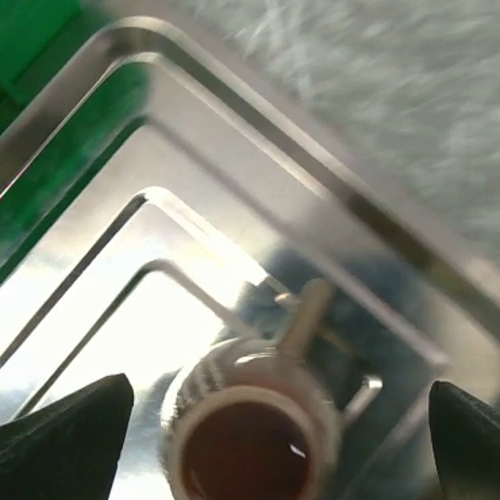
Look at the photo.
[request] If the picture were flipped upside down, would the handle be below the mug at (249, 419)?
[reply] yes
[request] Would the camera flash's light be weaker by the time it reached the handle than at the mug?
[reply] yes
